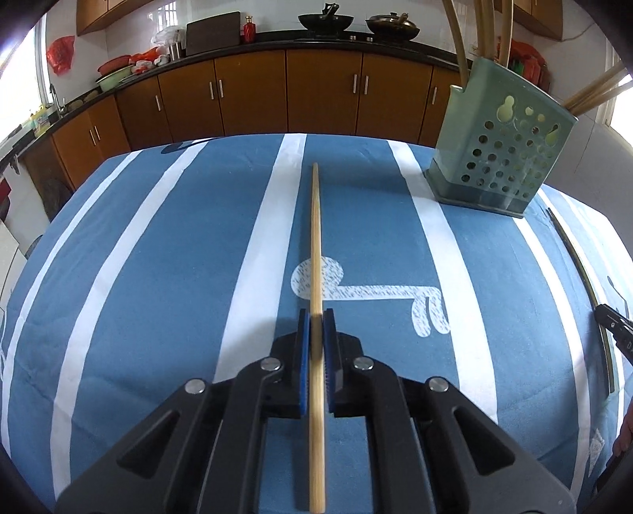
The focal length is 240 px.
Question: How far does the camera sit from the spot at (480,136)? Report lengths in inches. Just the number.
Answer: 5.8

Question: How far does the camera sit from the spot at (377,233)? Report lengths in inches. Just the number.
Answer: 7.0

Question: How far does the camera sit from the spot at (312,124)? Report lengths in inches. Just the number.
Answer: 47.3

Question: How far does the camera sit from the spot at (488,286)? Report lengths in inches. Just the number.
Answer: 5.8

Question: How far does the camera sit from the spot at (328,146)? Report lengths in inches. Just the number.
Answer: 10.4

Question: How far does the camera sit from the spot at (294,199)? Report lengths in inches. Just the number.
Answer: 7.9

